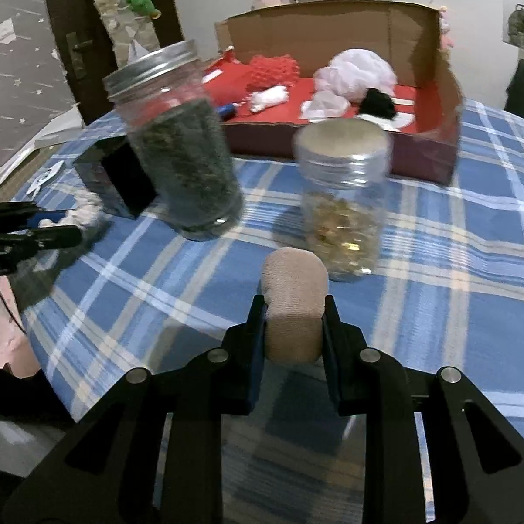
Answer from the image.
<question>how wide the beige sock is? Answer in inches. Leave out the unit.</question>
<answer>0.9</answer>
<question>Need depth of the small jar at (x=342, y=157) from the camera. Answer in inches. Leave out the unit.</question>
<answer>3.7</answer>
<question>What's the camera depth reading for the beige sock? Answer in inches. Leave out the unit.</question>
<answer>4.3</answer>
<question>closest to cam between the grey lid at (x=163, y=60) and the cardboard box at (x=403, y=32)?</question>
<answer>grey lid</answer>
